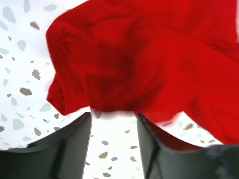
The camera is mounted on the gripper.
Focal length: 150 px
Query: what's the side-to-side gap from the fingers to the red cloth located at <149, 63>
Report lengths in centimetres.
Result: right: 4.7
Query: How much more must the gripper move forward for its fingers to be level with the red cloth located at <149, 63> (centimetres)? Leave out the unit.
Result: 8.2
